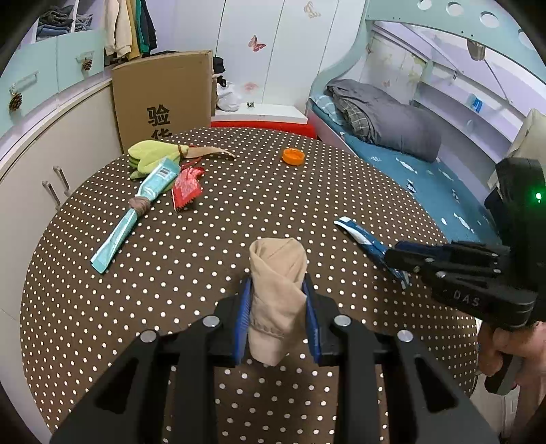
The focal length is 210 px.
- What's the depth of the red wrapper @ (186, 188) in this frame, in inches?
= 7.7
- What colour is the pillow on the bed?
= Dark grey
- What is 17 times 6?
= 17 times 6 is 102.
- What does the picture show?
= A gripper reaches over a dark polka-dot surface with a crumpled beige item and other small objects on it, in a room with a bed.
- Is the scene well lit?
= Yes, the scene is brightly and evenly lit.
